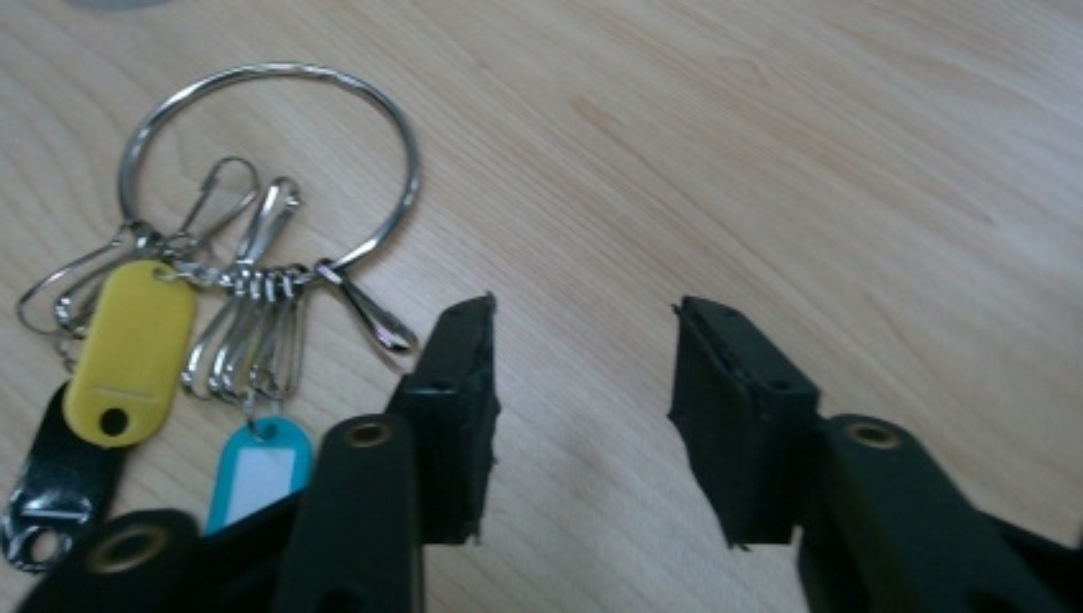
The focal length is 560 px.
(1) Is less or more of the yellow tag located at 128,338 found on the photo's left half than on its right half? Return JSON.
Solution: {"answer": "more"}
(2) In a per-half count of items, which half's total, right or left, does the yellow tag located at 128,338 not add to? Return JSON.
Solution: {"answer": "right"}
